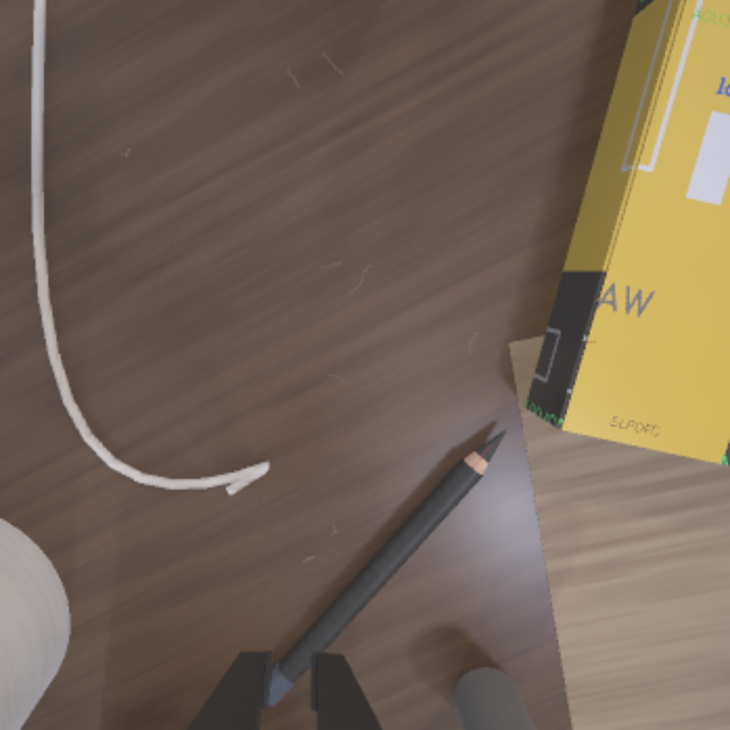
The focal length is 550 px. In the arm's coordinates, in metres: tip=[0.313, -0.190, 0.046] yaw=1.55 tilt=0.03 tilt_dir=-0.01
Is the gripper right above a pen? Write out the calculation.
Pen: pixel (381, 567)
Where the gripper would land: (299, 549)
Offset right in the picture ≈ 0.030 m
Offset up in the picture ≈ -0.001 m
Picture right, in the arm's axes = (cos(yaw), sin(yaw)) = (cos(1.55), sin(1.55)) = (0.021, 1.000)
Picture up, in the arm's axes = (-sin(yaw), cos(yaw)) = (-1.000, 0.021)
Move = offset right · picture right + offset up · picture up = 0.030 · (0.021, 1.000) + (-0.001) · (-1.000, 0.021) = (0.002, 0.030) m
New position = tip + move = (0.313, -0.190) + (0.002, 0.030) = (0.315, -0.160) m
Distance to move = √(0.002² + 0.030²) = 0.030 m
Lined up (within 0.02 m)? 0.030 ≥ 0.02, so no
